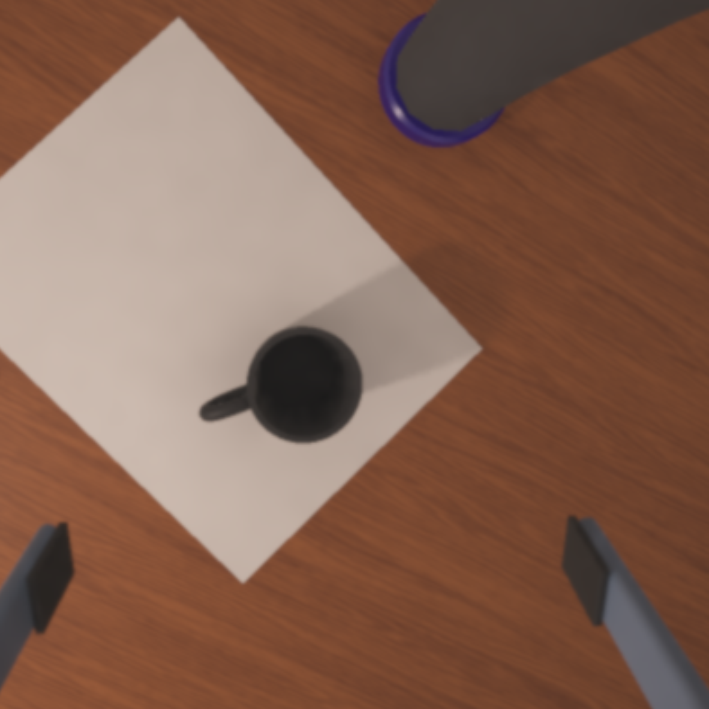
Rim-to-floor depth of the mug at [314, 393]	5.7 cm
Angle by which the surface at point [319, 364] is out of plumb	90°
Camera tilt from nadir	13°
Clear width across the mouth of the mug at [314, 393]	6.3 cm
